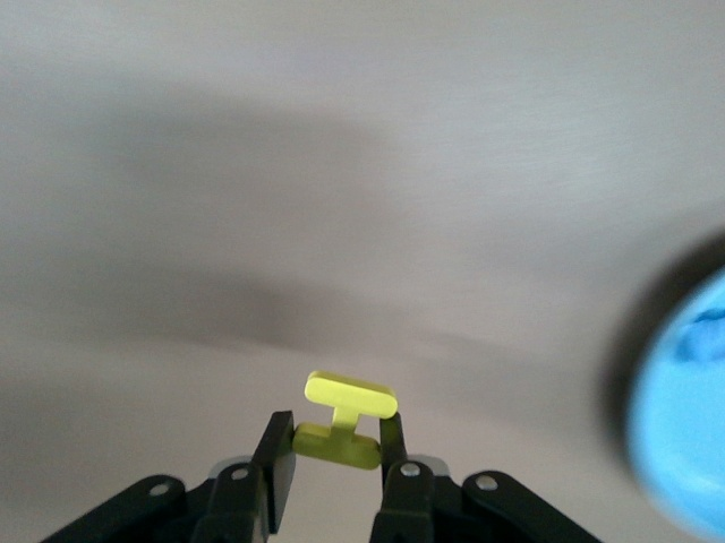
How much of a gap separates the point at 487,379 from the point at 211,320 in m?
0.160

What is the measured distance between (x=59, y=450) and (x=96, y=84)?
0.214 metres

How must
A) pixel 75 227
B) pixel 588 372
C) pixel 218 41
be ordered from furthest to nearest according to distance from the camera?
1. pixel 588 372
2. pixel 75 227
3. pixel 218 41

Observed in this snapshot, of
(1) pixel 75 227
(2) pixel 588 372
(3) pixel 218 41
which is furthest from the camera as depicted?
(2) pixel 588 372

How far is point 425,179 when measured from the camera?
0.221 metres

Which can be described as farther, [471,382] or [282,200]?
[471,382]

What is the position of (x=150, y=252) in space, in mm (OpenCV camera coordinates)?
(-113, -11, 230)

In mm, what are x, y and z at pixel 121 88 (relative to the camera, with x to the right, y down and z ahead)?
(-116, -88, 207)

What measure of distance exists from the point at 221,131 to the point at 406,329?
0.140 meters

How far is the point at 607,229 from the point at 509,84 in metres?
0.091

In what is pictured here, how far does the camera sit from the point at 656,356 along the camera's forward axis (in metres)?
0.226

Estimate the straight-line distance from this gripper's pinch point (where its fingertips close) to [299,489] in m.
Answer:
0.137

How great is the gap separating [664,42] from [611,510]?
275mm

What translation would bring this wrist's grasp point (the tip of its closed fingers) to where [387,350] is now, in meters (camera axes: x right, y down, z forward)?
(0.024, -0.016, 0.083)

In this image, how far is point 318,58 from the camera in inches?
8.05

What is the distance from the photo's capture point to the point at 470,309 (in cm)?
24.1

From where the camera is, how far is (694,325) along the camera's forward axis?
0.234 metres

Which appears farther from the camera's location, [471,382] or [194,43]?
[471,382]

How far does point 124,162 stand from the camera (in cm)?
21.6

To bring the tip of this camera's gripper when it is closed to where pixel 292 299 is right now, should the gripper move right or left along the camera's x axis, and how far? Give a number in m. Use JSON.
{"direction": "left", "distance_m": 0.028}

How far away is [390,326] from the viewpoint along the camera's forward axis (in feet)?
0.798

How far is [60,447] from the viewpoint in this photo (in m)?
0.263

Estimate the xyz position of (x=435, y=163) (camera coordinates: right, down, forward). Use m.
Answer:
(0.035, -0.055, 0.219)

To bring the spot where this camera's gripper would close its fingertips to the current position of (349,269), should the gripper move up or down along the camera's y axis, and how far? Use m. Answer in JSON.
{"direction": "up", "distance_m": 0.062}

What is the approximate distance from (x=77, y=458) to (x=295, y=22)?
27.8cm

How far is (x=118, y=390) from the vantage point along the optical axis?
0.829 feet

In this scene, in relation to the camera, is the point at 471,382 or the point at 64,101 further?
the point at 471,382
